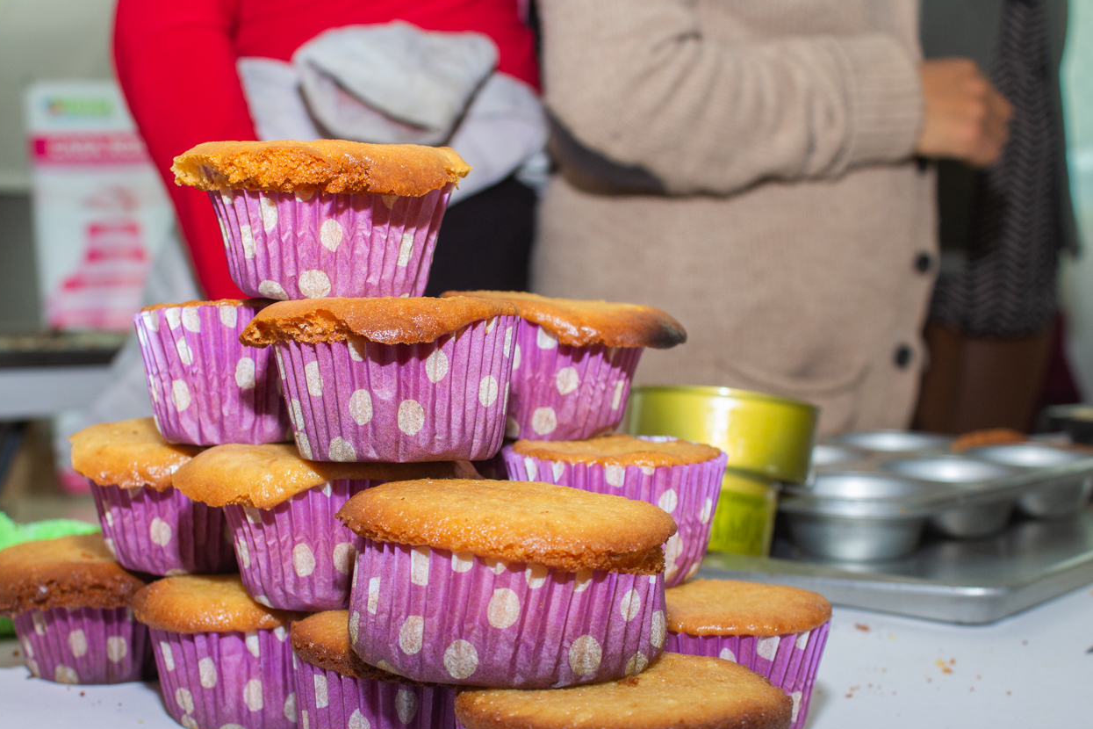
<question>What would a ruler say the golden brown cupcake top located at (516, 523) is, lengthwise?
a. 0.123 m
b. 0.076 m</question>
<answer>b.</answer>
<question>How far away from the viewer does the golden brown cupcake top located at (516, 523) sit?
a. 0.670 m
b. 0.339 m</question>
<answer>b.</answer>
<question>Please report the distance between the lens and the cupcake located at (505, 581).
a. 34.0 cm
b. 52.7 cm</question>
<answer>a.</answer>
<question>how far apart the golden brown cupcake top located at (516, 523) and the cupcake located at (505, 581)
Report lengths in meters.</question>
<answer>0.014 m</answer>
